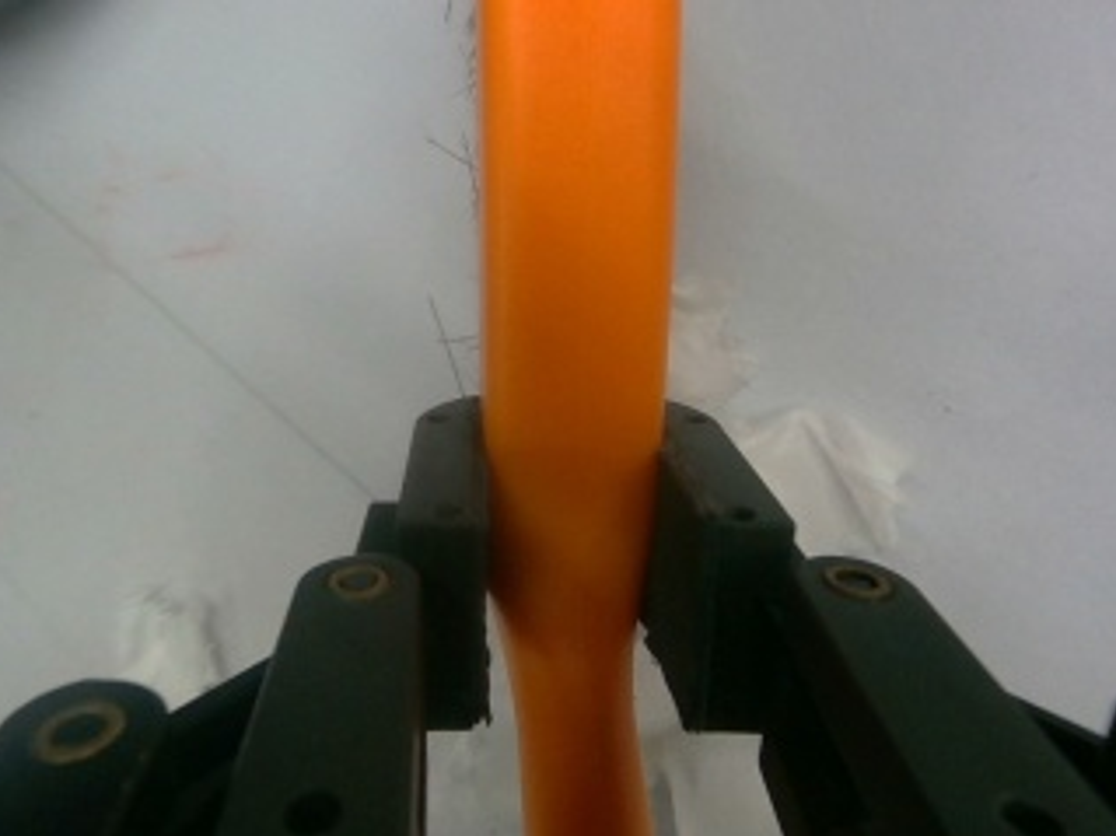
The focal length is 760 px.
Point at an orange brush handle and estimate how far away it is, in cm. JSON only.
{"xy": [578, 54], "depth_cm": 8.0}
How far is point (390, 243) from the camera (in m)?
0.185
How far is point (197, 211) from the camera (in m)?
0.205
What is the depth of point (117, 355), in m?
0.211
